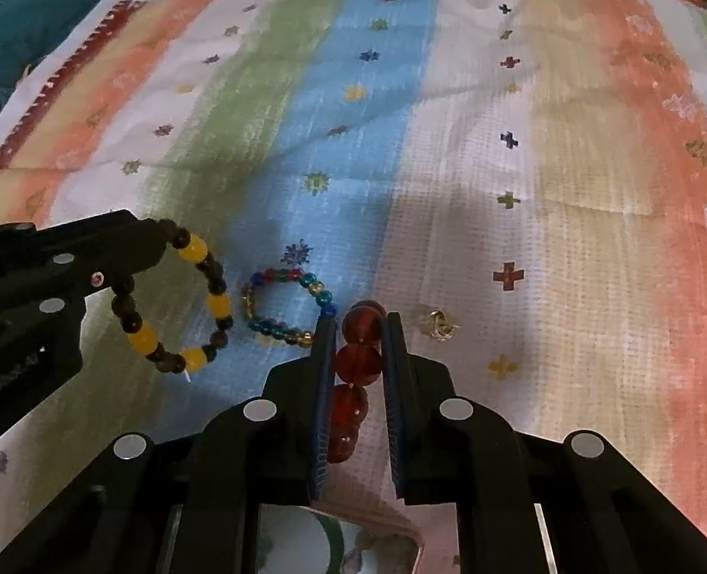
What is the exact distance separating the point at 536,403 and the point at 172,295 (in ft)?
0.809

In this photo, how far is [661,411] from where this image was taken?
19.6cm

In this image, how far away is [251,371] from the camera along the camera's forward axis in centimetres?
25.2

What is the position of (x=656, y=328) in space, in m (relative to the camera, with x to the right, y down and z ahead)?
(0.190, 0.033, 0.218)

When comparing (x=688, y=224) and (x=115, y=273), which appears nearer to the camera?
(x=115, y=273)

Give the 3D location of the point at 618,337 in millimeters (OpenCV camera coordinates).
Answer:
(160, 36, 221)

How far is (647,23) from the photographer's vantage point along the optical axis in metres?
0.354

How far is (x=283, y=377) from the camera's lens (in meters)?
0.097

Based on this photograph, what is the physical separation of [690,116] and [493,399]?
1.103 feet

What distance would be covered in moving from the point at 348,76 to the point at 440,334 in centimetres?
26.2

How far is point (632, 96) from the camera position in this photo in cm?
30.5

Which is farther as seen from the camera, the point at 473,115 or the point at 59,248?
the point at 473,115

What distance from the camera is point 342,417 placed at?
0.120 metres

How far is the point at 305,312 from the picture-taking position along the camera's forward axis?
26.5cm

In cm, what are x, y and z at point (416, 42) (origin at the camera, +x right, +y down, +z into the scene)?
(6.4, -24.6, 37.5)

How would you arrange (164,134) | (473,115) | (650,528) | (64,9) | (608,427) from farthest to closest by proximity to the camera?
(64,9)
(164,134)
(473,115)
(608,427)
(650,528)

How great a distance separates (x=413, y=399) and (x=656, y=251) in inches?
9.90

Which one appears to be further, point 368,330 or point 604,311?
point 604,311

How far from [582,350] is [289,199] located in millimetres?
227

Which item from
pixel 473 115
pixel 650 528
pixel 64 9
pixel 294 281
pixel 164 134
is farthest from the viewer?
pixel 64 9

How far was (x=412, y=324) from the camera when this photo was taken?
0.249 meters

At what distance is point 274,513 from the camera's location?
21.0 cm

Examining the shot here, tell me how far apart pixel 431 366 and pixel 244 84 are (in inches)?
15.04
